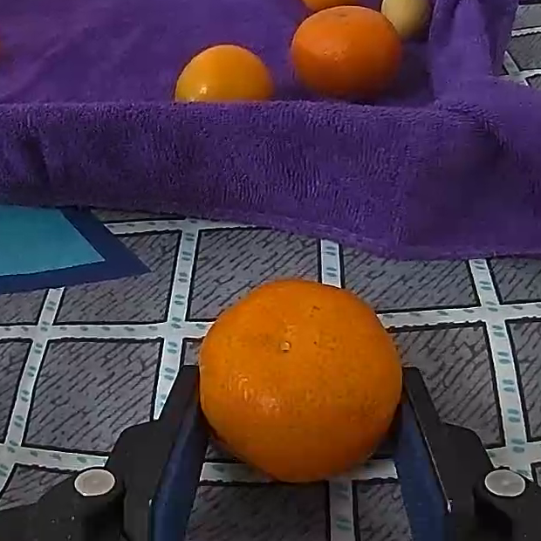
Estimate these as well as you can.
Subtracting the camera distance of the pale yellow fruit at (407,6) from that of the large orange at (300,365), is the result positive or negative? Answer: Negative
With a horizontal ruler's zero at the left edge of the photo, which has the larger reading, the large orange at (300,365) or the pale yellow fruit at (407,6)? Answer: The pale yellow fruit
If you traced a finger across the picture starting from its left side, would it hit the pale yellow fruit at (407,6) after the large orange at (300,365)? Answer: Yes
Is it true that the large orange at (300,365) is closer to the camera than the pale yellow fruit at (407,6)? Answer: Yes
